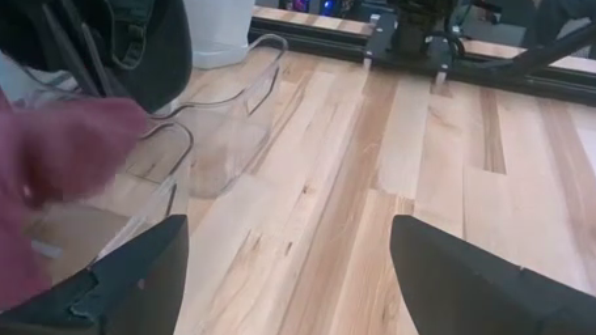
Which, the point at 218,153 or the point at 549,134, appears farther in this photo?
the point at 549,134

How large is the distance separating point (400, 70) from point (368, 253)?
381 mm

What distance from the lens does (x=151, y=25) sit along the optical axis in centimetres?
44.5

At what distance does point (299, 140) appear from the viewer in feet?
1.611

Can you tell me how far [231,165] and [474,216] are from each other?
0.794ft

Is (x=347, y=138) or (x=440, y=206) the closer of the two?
(x=440, y=206)

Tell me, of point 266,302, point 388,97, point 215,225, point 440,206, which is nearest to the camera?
point 266,302

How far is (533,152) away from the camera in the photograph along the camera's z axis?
1.688 feet

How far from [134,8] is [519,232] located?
17.27 inches

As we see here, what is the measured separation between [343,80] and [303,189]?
253mm

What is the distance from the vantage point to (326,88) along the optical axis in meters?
0.598

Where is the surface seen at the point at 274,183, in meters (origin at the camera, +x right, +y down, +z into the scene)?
(-0.025, 0.016, 0.426)

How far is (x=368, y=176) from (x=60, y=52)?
32.3 cm

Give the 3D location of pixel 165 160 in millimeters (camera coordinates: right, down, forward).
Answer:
(-141, -8, 440)

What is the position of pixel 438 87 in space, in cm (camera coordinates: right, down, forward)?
(19.9, -11.6, 62.9)

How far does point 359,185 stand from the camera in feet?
1.439

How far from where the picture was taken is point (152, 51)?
455 millimetres

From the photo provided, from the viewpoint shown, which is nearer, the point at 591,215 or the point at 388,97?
the point at 591,215

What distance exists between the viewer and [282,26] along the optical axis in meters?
0.736

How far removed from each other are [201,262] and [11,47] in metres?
0.271

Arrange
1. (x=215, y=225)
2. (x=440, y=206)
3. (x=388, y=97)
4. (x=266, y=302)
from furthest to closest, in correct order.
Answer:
(x=388, y=97)
(x=440, y=206)
(x=215, y=225)
(x=266, y=302)

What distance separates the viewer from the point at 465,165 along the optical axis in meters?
0.481

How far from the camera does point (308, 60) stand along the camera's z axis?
66.6 centimetres
